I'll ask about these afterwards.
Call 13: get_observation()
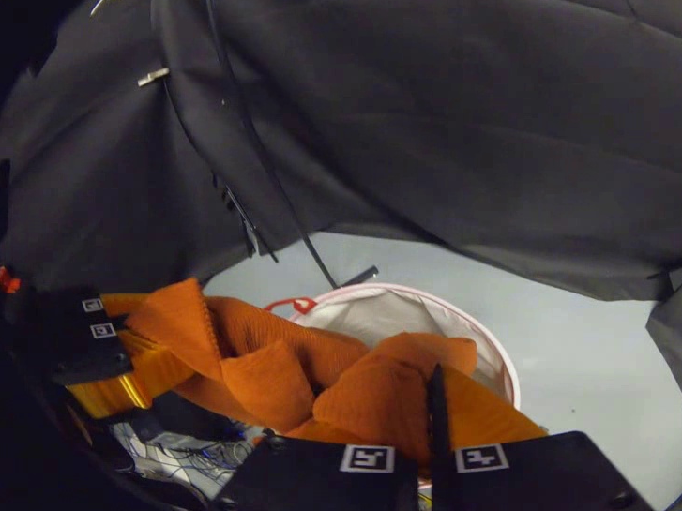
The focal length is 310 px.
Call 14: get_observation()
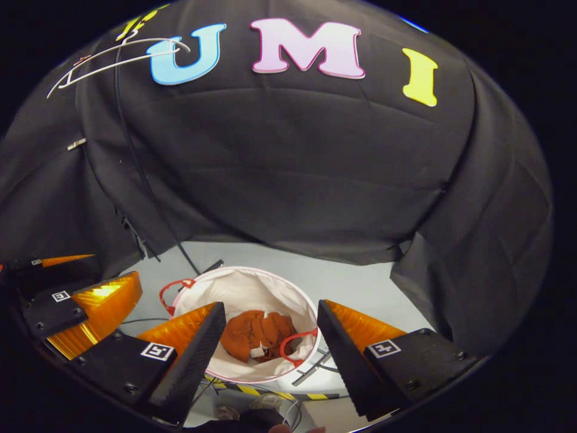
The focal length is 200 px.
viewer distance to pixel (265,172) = 70 centimeters.
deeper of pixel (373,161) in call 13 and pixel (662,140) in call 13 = Pixel (373,161) in call 13.
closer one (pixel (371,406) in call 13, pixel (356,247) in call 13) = Pixel (371,406) in call 13.
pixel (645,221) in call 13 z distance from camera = 47 centimeters.
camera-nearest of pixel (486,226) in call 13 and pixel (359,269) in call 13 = Pixel (486,226) in call 13.
